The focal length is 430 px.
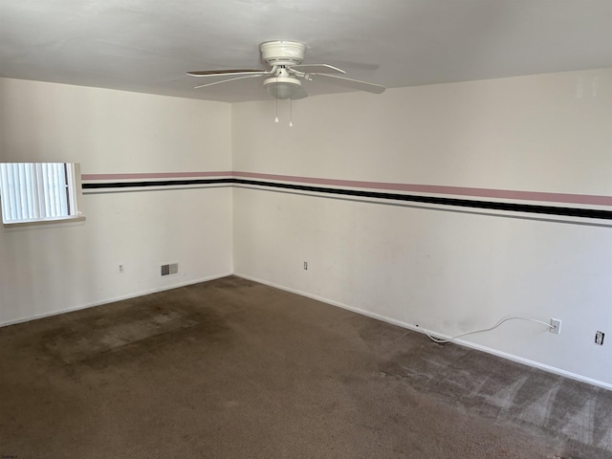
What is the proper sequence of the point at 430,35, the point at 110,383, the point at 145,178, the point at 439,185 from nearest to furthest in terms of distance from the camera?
1. the point at 430,35
2. the point at 110,383
3. the point at 439,185
4. the point at 145,178

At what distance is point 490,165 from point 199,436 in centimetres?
296

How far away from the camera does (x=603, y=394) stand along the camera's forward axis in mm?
3100

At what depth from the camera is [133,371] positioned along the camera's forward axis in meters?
3.28

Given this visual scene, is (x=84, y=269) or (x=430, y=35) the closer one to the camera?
(x=430, y=35)

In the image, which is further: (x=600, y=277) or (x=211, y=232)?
(x=211, y=232)

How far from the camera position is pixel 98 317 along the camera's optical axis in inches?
168

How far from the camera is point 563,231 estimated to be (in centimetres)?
325

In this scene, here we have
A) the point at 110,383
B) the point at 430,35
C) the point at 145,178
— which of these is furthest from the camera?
the point at 145,178

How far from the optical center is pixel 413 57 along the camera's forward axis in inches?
108

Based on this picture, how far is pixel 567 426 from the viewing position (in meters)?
2.74

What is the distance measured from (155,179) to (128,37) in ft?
9.03

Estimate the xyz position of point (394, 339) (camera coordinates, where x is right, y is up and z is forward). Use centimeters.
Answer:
(81, -101, 392)

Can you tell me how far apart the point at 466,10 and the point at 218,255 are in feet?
14.8

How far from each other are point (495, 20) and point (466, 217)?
2.03 metres

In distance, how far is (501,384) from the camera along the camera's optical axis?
3.20 metres

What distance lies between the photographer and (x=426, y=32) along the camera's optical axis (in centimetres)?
217

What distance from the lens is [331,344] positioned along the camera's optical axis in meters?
3.80

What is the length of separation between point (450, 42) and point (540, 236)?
5.93 ft

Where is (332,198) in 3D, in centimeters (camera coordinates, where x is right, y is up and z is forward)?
(29, 34, 468)

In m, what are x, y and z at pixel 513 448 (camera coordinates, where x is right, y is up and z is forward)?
(1.22, -1.29, 2.52)

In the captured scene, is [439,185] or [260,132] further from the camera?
[260,132]

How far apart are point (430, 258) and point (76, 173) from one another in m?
3.63
